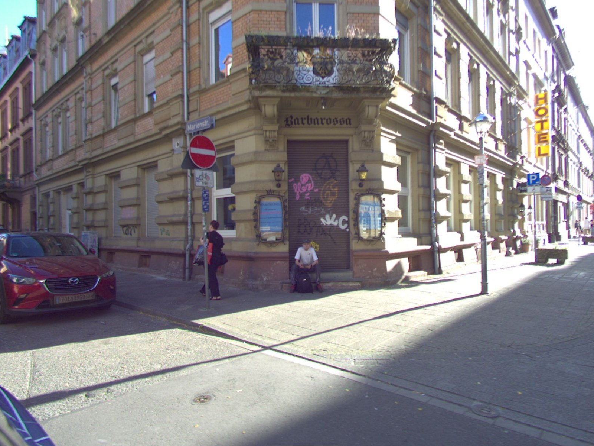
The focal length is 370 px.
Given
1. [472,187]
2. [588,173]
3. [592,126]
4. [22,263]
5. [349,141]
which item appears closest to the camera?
[22,263]

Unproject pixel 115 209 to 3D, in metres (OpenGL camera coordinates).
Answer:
(-7.00, 0.52, -14.51)

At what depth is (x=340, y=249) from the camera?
902 centimetres

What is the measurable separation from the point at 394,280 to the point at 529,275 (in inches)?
156

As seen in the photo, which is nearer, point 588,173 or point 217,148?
point 217,148

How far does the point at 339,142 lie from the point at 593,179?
2491 inches

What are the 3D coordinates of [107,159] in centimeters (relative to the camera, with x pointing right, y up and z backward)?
(-723, 235, -1431)

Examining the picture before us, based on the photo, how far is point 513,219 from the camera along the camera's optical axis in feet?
57.8

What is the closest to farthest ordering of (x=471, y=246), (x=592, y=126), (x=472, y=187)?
(x=471, y=246) → (x=472, y=187) → (x=592, y=126)

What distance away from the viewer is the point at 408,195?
1057cm

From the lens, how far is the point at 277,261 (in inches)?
335

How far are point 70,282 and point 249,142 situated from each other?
4587mm

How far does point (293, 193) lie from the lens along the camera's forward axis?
8.91 metres

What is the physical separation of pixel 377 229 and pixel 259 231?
2731 millimetres

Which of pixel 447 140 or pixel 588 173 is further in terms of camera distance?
pixel 588 173

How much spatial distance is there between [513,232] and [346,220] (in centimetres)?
1224

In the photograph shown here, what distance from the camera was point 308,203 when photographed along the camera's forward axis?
891 centimetres

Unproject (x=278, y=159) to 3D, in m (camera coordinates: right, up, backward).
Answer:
(-0.42, 1.43, -8.61)

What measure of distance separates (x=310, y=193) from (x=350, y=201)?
0.97 metres

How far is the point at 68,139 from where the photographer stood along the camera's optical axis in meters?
18.5

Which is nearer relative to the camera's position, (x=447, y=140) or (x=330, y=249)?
(x=330, y=249)

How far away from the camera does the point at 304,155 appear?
29.4 ft

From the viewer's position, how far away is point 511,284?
8.24 meters
